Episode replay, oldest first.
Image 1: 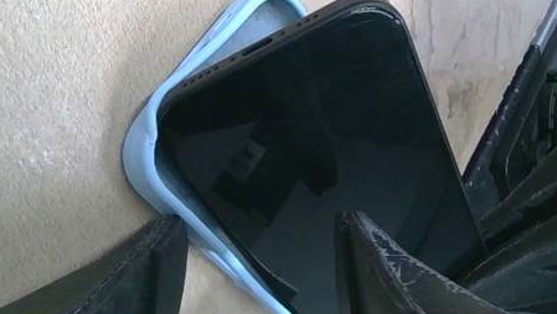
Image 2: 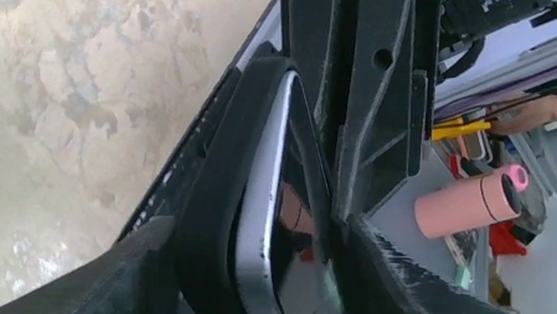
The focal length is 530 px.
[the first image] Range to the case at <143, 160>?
0.133 metres
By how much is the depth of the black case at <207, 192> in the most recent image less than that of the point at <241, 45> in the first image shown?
0.046 metres
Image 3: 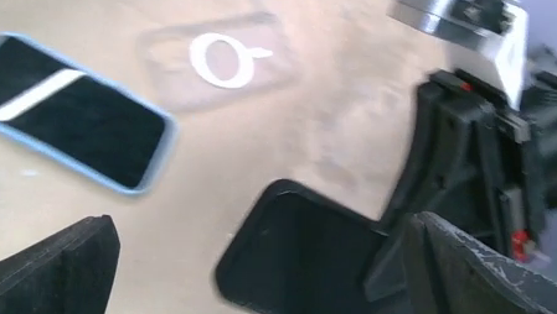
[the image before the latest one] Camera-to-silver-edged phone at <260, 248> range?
0.109 metres
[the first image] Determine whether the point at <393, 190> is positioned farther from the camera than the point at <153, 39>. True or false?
True
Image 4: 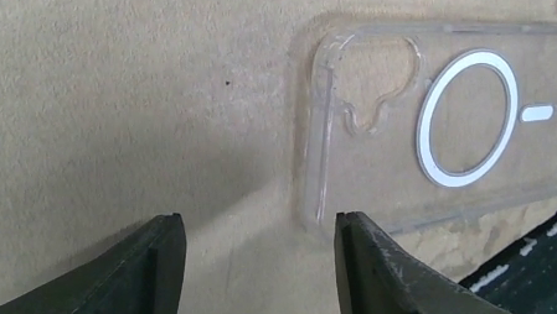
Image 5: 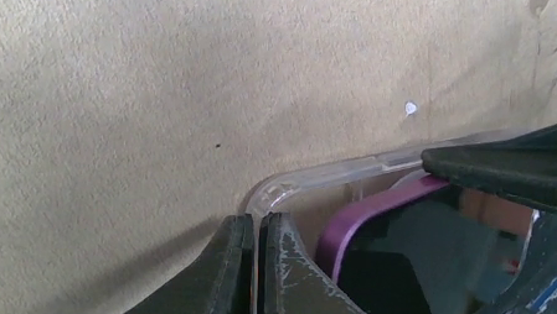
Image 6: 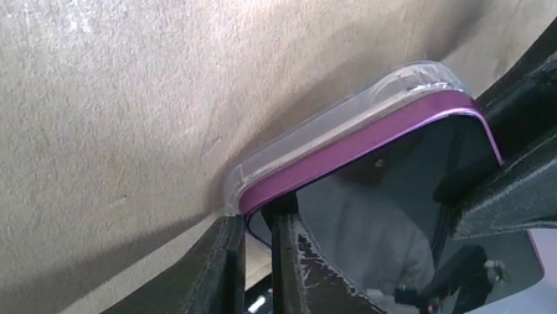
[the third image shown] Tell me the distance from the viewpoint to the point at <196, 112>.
0.471 metres
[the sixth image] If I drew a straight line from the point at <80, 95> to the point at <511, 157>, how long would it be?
0.118 metres
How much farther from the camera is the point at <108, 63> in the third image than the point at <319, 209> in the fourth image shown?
0.261 metres
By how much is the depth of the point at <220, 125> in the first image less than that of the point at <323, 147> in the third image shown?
0.388 metres
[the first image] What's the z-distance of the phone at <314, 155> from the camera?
0.149 metres
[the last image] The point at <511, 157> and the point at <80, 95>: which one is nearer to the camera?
The point at <80, 95>
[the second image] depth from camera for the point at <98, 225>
0.400 metres
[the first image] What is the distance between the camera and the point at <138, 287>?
0.105 metres
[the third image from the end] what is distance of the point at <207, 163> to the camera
0.159 metres
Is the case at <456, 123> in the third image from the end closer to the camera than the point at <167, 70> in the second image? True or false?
True
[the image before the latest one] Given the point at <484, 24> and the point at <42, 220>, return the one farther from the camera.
The point at <484, 24>
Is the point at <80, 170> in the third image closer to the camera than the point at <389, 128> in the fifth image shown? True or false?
False
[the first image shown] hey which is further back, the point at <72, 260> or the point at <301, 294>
The point at <301, 294>
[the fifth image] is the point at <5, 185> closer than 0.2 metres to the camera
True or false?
True
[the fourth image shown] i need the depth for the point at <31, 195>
0.138 metres
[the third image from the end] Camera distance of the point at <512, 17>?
0.203 metres
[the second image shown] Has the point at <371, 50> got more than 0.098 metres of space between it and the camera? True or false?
True
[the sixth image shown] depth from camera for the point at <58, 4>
0.102 metres
